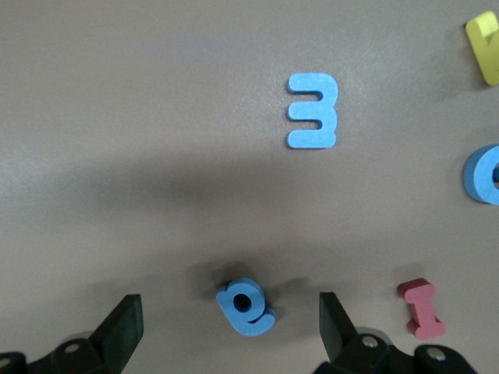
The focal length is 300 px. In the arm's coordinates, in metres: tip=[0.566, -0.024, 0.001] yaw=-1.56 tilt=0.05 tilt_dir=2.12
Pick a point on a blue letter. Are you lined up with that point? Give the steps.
Blue letter: at (245, 307)
Spot straight below the gripper: (231, 298)
Error right in the picture ~ 0.007 m
Error up in the picture ~ -0.006 m
Picture right, in the arm's axes = (cos(yaw), sin(yaw)) = (cos(-1.56), sin(-1.56)) = (0.011, -1.000)
Picture up, in the arm's axes = (-sin(yaw), cos(yaw)) = (1.000, 0.011)
Move = error right * picture right + error up * picture up = 0.007 * (0.011, -1.000) + (-0.006) * (1.000, 0.011) = (-0.006, -0.007) m
Target = tip + move = (0.566, -0.024) + (-0.006, -0.007) = (0.560, -0.031) m
Distance to move = sqrt((-0.006)**2 + (-0.007)**2) = 0.009 m
Lined up (within 0.02 m)? 0.009 < 0.02, so yes
